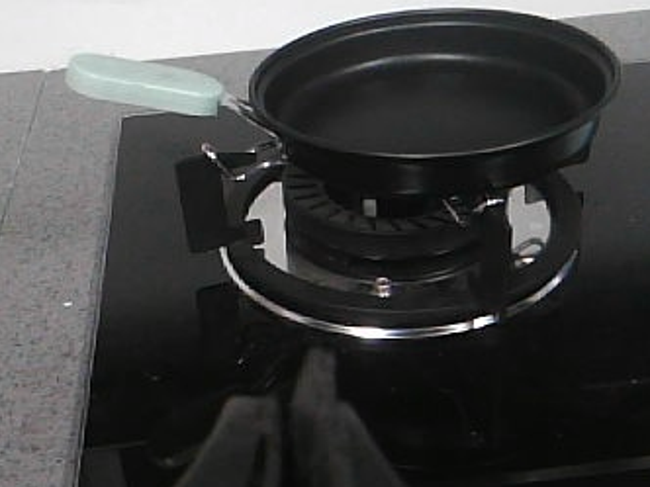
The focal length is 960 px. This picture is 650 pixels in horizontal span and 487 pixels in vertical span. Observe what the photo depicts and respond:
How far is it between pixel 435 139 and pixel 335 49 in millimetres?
83

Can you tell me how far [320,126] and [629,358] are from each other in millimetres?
178

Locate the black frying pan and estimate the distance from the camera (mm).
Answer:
(433,90), 489 mm

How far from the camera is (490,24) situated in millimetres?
495

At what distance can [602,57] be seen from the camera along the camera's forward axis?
445 mm

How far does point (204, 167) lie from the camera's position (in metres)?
0.433

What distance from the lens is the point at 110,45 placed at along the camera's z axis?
70.4 centimetres

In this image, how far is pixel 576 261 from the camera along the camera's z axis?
461 mm

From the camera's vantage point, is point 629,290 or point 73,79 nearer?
point 73,79

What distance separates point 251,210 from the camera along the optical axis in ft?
1.591

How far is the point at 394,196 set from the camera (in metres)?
0.382

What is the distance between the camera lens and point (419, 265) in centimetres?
43.3

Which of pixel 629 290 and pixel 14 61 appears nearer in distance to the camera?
pixel 629 290

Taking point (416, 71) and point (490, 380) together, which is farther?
point (416, 71)

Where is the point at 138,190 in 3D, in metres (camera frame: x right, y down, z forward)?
(-0.106, -0.030, 0.543)

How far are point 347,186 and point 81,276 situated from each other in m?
0.163

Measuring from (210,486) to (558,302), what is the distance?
361 millimetres

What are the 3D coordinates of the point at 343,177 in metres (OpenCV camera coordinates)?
(0.007, -0.027, 0.388)
